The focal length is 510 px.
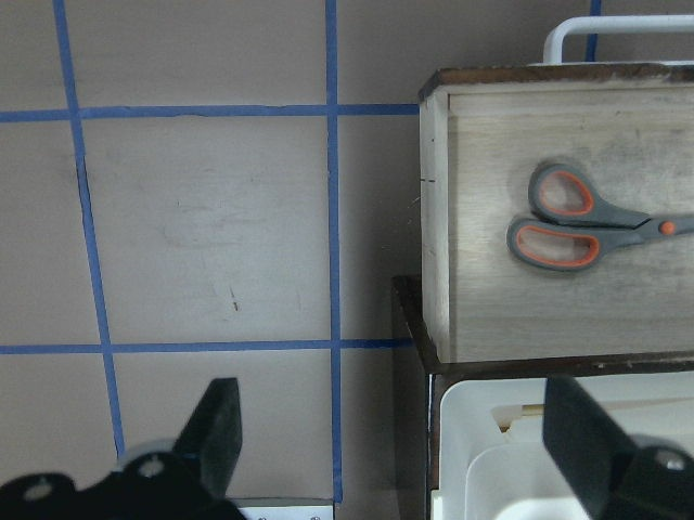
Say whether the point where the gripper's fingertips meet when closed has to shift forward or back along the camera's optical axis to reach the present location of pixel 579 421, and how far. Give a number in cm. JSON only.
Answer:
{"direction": "back", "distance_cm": 3.9}

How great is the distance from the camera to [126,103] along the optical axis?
456mm

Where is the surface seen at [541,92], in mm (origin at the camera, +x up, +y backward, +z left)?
(109, -334, -122)

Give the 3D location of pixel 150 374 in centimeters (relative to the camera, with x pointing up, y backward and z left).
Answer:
(-11.9, -52.0, 21.1)

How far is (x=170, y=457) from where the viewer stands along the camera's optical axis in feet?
0.340

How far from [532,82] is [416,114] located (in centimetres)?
17.4

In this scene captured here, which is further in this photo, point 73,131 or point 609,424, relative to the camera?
point 73,131

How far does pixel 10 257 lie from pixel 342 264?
1.051 feet

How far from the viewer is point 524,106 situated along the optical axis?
349 millimetres

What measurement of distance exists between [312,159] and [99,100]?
0.198 metres

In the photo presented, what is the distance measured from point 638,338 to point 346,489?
343mm

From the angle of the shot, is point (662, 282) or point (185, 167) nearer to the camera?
point (662, 282)

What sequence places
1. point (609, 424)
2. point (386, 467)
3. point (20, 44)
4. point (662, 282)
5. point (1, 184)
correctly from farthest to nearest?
1. point (386, 467)
2. point (1, 184)
3. point (20, 44)
4. point (662, 282)
5. point (609, 424)

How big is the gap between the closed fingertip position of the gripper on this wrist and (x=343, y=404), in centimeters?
39.2

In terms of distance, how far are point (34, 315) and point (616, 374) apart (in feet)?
1.691

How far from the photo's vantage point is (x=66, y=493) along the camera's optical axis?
0.093 metres

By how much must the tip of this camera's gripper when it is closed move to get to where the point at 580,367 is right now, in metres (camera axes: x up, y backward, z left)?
(-0.027, -0.145, -0.123)

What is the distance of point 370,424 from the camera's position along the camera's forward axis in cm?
54.0

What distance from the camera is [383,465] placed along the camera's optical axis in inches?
21.71

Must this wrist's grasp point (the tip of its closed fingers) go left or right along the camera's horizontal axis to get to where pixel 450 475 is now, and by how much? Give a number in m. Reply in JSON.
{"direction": "right", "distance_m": 0.043}

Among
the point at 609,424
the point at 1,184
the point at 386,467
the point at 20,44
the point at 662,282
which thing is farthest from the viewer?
the point at 386,467

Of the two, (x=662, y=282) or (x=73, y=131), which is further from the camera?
(x=73, y=131)

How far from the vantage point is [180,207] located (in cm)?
48.0

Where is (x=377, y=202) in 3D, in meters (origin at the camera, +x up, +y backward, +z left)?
(0.054, -0.484, -0.021)

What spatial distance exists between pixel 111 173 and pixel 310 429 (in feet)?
1.064

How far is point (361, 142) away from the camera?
47.0 centimetres

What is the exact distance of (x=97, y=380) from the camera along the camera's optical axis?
52.0cm
